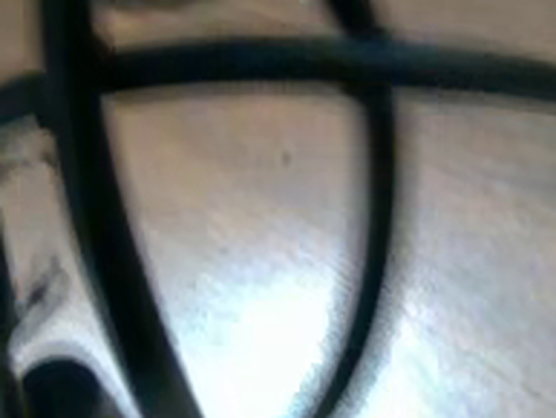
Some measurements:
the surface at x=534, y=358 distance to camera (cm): 30.8
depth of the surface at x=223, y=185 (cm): 42.7
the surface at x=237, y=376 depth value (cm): 42.1
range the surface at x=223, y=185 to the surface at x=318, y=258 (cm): 6.8
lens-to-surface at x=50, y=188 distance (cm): 53.9
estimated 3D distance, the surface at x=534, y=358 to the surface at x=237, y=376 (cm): 15.4
